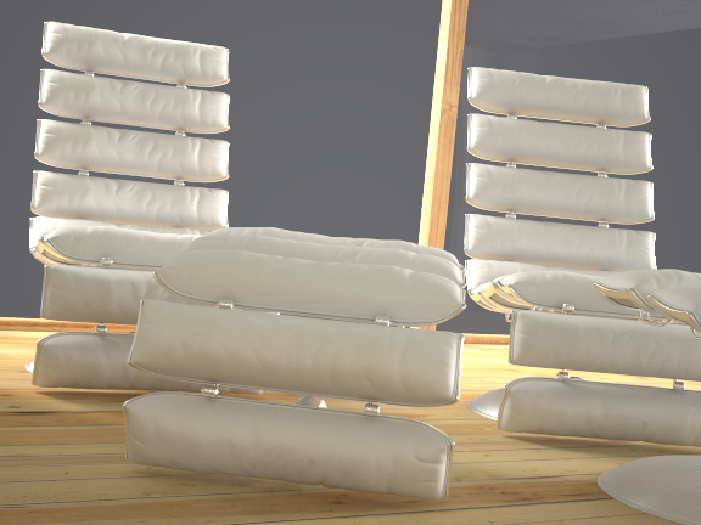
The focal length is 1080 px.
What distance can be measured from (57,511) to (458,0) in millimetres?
3113

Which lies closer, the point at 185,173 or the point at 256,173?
the point at 185,173

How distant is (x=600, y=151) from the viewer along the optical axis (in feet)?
10.5

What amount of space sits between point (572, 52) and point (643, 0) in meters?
0.48

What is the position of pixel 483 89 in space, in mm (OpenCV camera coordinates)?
(400, -520, 3215)

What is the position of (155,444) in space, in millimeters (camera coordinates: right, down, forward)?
(-332, 308, 1847)

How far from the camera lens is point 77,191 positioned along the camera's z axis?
303 centimetres

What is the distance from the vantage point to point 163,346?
1.83 metres

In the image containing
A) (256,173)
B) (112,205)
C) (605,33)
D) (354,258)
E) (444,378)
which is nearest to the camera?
(444,378)

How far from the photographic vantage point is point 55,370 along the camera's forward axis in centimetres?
248

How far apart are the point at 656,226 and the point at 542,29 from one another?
1.10m

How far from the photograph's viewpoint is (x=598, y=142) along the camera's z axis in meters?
3.19

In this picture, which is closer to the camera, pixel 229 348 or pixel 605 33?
pixel 229 348

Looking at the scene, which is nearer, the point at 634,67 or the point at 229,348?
the point at 229,348

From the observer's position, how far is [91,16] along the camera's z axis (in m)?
3.55

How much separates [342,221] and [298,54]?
655 millimetres

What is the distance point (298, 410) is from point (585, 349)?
866 mm

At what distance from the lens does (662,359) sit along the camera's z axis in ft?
8.16

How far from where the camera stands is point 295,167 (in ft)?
13.1

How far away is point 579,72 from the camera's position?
4.64 m

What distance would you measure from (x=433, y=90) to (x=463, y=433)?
80.4 inches

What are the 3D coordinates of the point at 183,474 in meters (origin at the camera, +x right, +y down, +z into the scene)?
(-0.29, 0.37, 1.91)

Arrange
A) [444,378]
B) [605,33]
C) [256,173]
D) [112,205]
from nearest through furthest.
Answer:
[444,378]
[112,205]
[256,173]
[605,33]
